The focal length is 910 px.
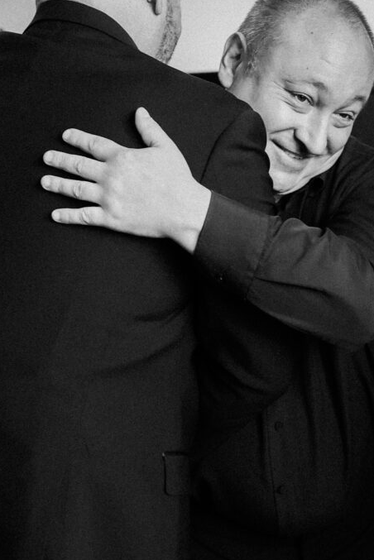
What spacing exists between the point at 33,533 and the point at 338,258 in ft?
1.56

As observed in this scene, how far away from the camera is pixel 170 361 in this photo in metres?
1.11

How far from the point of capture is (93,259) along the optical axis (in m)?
1.04

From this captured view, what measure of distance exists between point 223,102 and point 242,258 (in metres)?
0.19

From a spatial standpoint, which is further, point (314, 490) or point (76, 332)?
point (314, 490)

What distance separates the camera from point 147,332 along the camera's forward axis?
1069mm

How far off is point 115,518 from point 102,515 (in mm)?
17

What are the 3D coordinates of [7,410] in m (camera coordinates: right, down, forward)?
(-0.20, 0.14, 1.03)

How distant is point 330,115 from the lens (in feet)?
4.31

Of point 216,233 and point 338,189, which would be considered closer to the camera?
point 216,233

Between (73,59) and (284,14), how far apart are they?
0.37 m

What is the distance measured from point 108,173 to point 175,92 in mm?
133

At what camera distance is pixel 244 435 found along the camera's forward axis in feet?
4.36

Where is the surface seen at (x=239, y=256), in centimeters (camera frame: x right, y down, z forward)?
(6, -3, 107)

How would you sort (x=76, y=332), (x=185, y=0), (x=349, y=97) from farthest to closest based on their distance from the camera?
(x=185, y=0) → (x=349, y=97) → (x=76, y=332)

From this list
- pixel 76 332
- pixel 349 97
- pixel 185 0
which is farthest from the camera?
pixel 185 0

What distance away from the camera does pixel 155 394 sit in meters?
1.09

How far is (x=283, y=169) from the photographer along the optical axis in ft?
4.47

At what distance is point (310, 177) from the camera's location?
1.39 m

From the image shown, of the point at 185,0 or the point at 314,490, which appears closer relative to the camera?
the point at 314,490

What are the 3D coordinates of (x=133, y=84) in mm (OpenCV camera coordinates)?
(-63, -230, 1071)

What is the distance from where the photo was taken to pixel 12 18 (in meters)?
7.11

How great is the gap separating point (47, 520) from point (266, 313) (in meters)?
0.35
